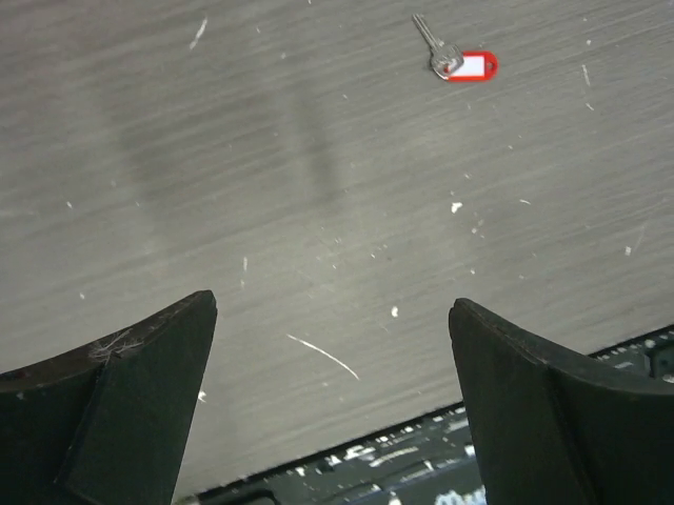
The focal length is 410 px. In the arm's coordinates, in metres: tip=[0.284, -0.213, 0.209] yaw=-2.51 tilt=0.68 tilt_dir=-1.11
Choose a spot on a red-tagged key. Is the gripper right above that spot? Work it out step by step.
Red-tagged key: pixel (480, 63)
Where the gripper would land: (300, 225)
Gap right in the picture ~ 0.143 m
Gap up in the picture ~ 0.130 m
Picture right, in the arm's axes = (cos(yaw), sin(yaw)) = (cos(-2.51), sin(-2.51)) = (-0.807, -0.590)
Picture up, in the arm's axes = (-sin(yaw), cos(yaw)) = (0.590, -0.807)
Move = gap right * picture right + gap up * picture up = 0.143 * (-0.807, -0.590) + 0.130 * (0.590, -0.807) = (-0.039, -0.189) m
Target = tip + move = (0.284, -0.213) + (-0.039, -0.189) = (0.245, -0.402) m
Length of the move = sqrt((-0.039)**2 + (-0.189)**2) = 0.193 m
Lined up (within 0.02 m)? 0.193 >= 0.02, so no
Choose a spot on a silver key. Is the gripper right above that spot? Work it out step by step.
Silver key: pixel (445, 55)
Where the gripper would land: (300, 225)
Gap right in the picture ~ 0.114 m
Gap up in the picture ~ 0.134 m
Picture right, in the arm's axes = (cos(yaw), sin(yaw)) = (cos(-2.51), sin(-2.51)) = (-0.807, -0.590)
Picture up, in the arm's axes = (-sin(yaw), cos(yaw)) = (0.590, -0.807)
Move = gap right * picture right + gap up * picture up = 0.114 * (-0.807, -0.590) + 0.134 * (0.590, -0.807) = (-0.013, -0.175) m
Target = tip + move = (0.284, -0.213) + (-0.013, -0.175) = (0.271, -0.388) m
Length of the move = sqrt((-0.013)**2 + (-0.175)**2) = 0.175 m
Lined up (within 0.02 m)? 0.175 >= 0.02, so no
